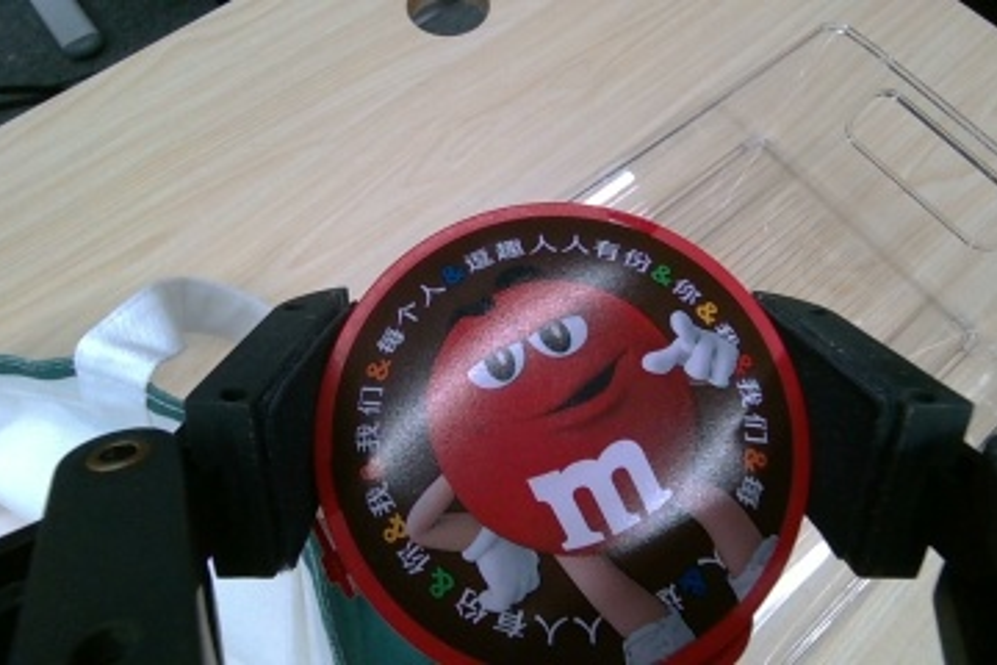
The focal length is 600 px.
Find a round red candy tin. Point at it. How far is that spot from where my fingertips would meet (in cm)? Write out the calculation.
Where the fingertips would meet: pixel (564, 367), depth ≈ 11.2 cm
Round red candy tin: pixel (560, 441), depth ≈ 8.1 cm
Forward = object depth − fingertip depth = 8.1 − 11.2 = -3.1 cm
Right of the fingertips ≈ -0.3 cm
Down from the fingertips ≈ 0.8 cm
Total distance = √(forward² + right² + down²) = √((-3.1)² + (-0.3)² + 0.8²) = 3.2 cm
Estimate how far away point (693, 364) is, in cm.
8.3
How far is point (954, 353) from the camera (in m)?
0.29
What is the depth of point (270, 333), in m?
0.09
